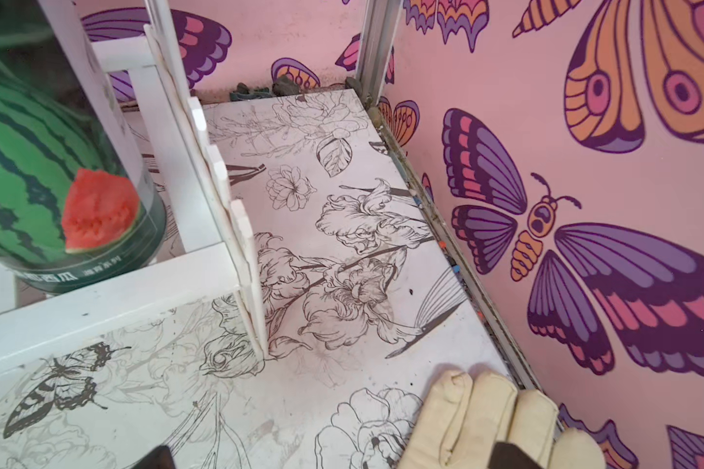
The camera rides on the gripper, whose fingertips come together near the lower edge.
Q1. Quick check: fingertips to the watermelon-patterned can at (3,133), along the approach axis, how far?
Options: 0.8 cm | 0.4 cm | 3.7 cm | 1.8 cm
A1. 3.7 cm

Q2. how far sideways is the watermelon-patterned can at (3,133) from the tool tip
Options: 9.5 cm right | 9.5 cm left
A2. 9.5 cm left

